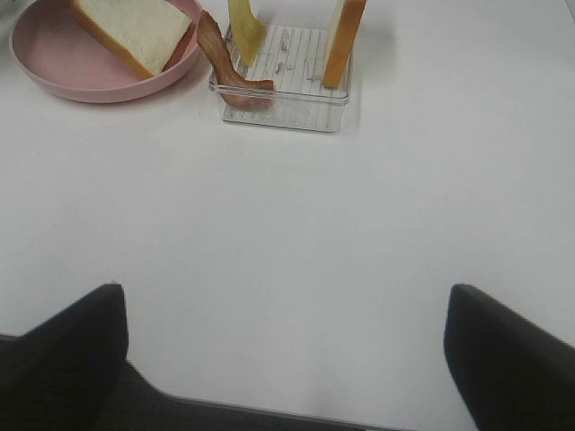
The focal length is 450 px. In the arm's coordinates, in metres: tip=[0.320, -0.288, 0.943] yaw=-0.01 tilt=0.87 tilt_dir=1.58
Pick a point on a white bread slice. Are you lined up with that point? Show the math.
White bread slice: pixel (142, 31)
Spot straight below the gripper: (287, 397)
Offset right in the image ≈ -0.153 m
Offset up in the image ≈ 0.361 m
Image right, in the arm's axes = (cos(yaw), sin(yaw)) = (cos(-0.01), sin(-0.01)) = (1.000, -0.010)
Image up, in the arm's axes = (-sin(yaw), cos(yaw)) = (0.010, 1.000)
Move = offset right · image right + offset up · image up = -0.153 · (1.000, -0.010) + 0.361 · (0.010, 1.000) = (-0.149, 0.363) m
Goal = tip + move = (0.320, -0.288) + (-0.149, 0.363) = (0.171, 0.075) m
Distance to move = √((-0.149)² + 0.363²) = 0.392 m
Lined up (within 0.02 m)? 0.392 ≥ 0.02, so no
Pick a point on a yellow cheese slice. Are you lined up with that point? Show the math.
Yellow cheese slice: pixel (248, 30)
Spot straight below the gripper: (287, 397)
Offset right in the image ≈ -0.041 m
Offset up in the image ≈ 0.372 m
Image right, in the arm's axes = (cos(yaw), sin(yaw)) = (cos(-0.01), sin(-0.01)) = (1.000, -0.010)
Image up, in the arm's axes = (-sin(yaw), cos(yaw)) = (0.010, 1.000)
Move = offset right · image right + offset up · image up = -0.041 · (1.000, -0.010) + 0.372 · (0.010, 1.000) = (-0.037, 0.372) m
Goal = tip + move = (0.320, -0.288) + (-0.037, 0.372) = (0.283, 0.084) m
Distance to move = √((-0.037)² + 0.372²) = 0.374 m
Lined up (within 0.02 m)? 0.374 ≥ 0.02, so no
